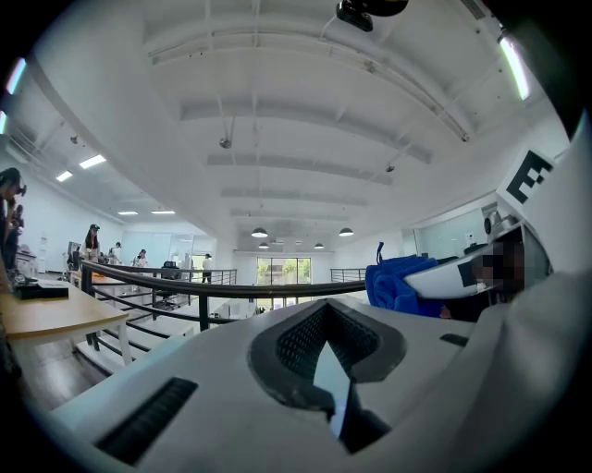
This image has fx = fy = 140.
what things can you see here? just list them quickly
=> a black railing, a wooden-topped table, some people, hanging lamps, windows, a blue cloth-like item and part of a white and black gripper.
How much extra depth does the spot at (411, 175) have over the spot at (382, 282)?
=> 3.11 metres
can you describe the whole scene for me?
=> it's a wide fisheye view of a bright, white room with a high ceiling and lots of lights. a dark railing runs across the middle, with a few people standing around on the left and windows at the far end. a white device with a black-edged opening fills the foreground.
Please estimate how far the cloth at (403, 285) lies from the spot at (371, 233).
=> 5.70 metres
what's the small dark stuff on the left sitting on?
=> a light wooden table
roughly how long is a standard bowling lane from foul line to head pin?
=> about 60 feet, or 18 metres
